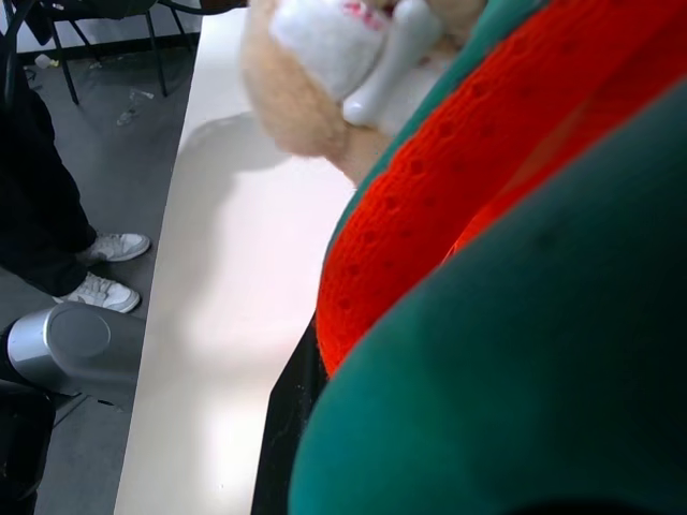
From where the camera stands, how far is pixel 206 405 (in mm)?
252

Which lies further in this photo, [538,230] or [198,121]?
[198,121]

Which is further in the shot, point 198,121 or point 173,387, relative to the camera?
point 198,121

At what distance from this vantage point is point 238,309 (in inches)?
11.48

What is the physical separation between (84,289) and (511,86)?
1.33 m

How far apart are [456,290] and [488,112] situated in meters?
0.03

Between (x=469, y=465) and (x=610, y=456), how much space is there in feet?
0.06

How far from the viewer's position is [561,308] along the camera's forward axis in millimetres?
56

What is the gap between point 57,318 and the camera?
36.1 cm

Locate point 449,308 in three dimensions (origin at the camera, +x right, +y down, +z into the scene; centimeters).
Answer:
(1.6, 0.7, 6.0)

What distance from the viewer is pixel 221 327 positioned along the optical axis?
284 millimetres

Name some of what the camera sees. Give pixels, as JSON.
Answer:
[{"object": "plush toy", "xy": [323, 64]}]

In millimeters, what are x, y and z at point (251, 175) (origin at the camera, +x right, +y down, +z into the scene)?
(-76, -72, 374)

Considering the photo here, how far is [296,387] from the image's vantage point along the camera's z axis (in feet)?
0.23

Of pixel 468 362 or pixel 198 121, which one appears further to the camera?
pixel 198 121

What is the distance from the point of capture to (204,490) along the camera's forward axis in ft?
0.73

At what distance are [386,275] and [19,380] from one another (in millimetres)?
376

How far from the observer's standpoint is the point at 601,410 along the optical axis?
2.19 inches
